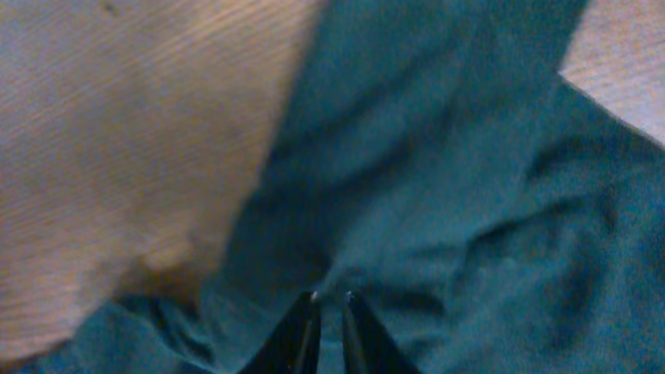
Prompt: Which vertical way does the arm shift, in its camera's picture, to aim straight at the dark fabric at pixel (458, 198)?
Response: up

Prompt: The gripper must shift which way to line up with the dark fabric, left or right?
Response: right

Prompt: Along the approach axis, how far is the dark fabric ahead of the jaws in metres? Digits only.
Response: 0.028

